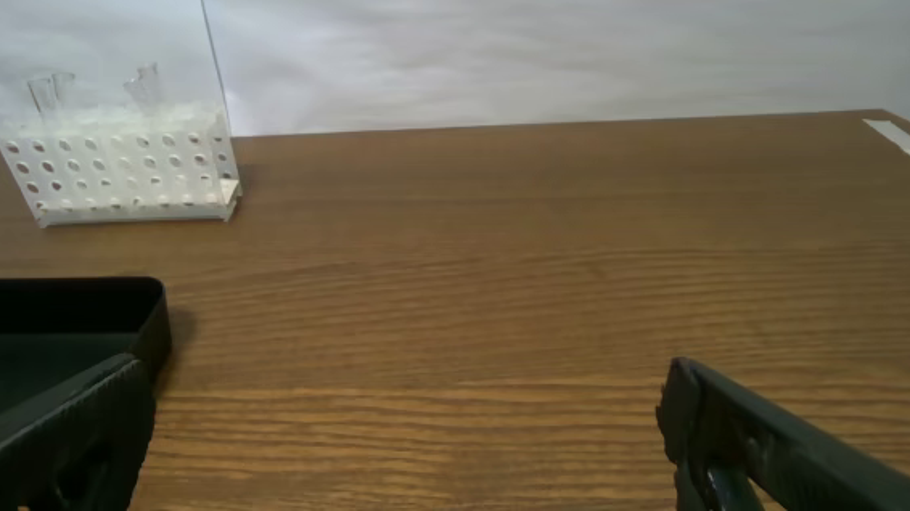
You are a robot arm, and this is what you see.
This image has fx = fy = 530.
Relative to where the hand is now, is the rack at 118,166 left or right?

Left.

Tell me which way, left or right, the TCP should go for the tray at 4,327.

Left.

If I'm looking through this camera, how far away is the tray at 4,327? A rough figure will do.

Approx. 14 in.

